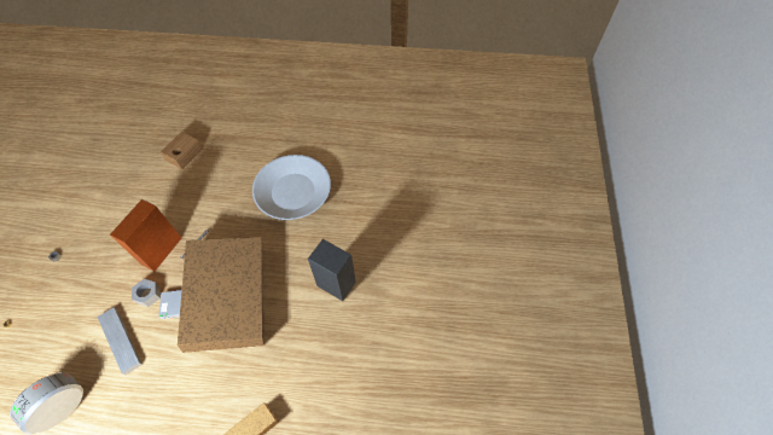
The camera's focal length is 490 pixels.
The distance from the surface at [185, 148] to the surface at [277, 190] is 20.5 cm.
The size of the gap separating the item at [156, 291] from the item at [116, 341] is 3.1 cm.
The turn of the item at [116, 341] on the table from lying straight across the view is 54°.
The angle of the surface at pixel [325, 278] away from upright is 0°.
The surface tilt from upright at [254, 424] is 90°.
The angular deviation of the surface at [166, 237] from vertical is 0°.
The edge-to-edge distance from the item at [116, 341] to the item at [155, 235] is 8.3 cm.
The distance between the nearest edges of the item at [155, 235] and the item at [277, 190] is 14.5 cm.
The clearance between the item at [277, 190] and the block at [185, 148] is 15.0 cm.
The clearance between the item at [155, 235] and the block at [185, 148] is 14.1 cm.
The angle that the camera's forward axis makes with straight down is 30°.
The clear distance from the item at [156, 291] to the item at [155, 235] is 2.2 cm.
